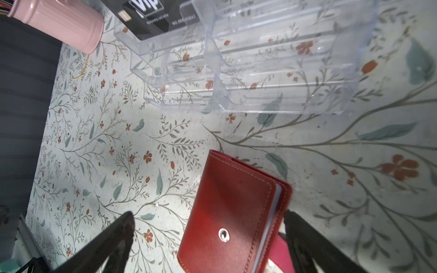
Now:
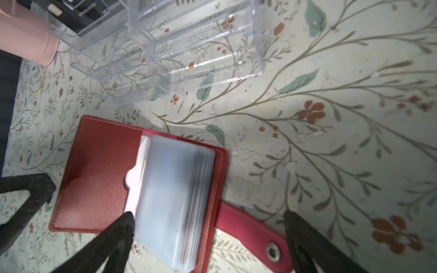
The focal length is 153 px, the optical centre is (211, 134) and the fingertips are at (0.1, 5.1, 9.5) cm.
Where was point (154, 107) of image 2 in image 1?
[206, 121]
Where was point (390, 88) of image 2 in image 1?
out of view
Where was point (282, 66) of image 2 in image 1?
[368, 109]
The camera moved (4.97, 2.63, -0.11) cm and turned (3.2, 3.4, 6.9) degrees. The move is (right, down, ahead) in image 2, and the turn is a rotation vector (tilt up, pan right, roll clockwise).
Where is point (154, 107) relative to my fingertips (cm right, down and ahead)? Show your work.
In image 1: (206, 121)
Lens distortion: small
Without the rotation = (206, 121) rotated by (-3.2, -3.4, -6.9) degrees = (196, 131)
Parallax in x = 196 - 154 = 42 px
Pixels from centre = 196 - 211 = -15 px
Depth = (focal length · move right - pixels from centre · move ahead) / parallax = (153 · 4.97 - (-15) · (-0.11)) / 42 = (760.41 - 1.65) / 42 = 758.76 / 42 = 18.1 cm
Right of the camera ≈ -6.7 cm
Down from the camera ≈ -2.9 cm
Offset = (right, down, depth) - fingertips = (-6.7, -2.9, 18.1) - (0.1, 5.1, 9.5) = (-6.8, -8.0, 8.6) cm
Between the fingers? no
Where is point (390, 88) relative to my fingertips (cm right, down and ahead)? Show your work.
In image 1: out of view, so can't triangulate
Estimated depth ≈ 9.1 cm
Right of the camera = (x - centre x) · depth / focal length = (390 - 211) · 9.1 / 153 = 10.6 cm
Down from the camera = (y - centre y) · depth / focal length = (88 - 134) · 9.1 / 153 = -2.7 cm
Offset = (right, down, depth) - fingertips = (10.6, -2.7, 9.1) - (0.1, 5.1, 9.5) = (10.5, -7.8, -0.4) cm
Between the fingers? no
